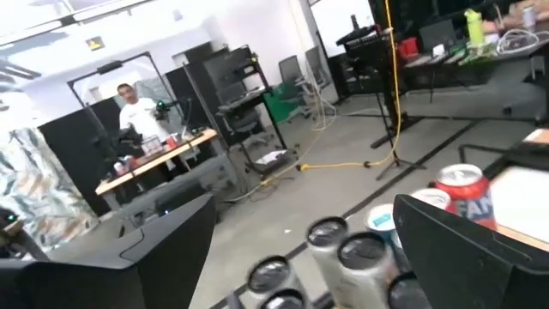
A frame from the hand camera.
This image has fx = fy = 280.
Q1. Give the straight-line distance between the silver can seen at (410, 288) and the tool tip. (Unit: cm) A rough figure will do. Answer in JSON.
A1. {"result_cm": 17}

Q2. Along the gripper's pointing direction, how far is the fingertip plane from the tall can seen at (271, 275)? (Unit: cm) A rough figure will do. Answer in JSON.
A2. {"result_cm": 14}

Q3. Work out how much the end effector should move sideways and vertically to point at the tall can seen at (271, 275). (Unit: cm) A rough figure will do. Answer in JSON. Use signs: + is right and up.
A3. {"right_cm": -2, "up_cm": -17}

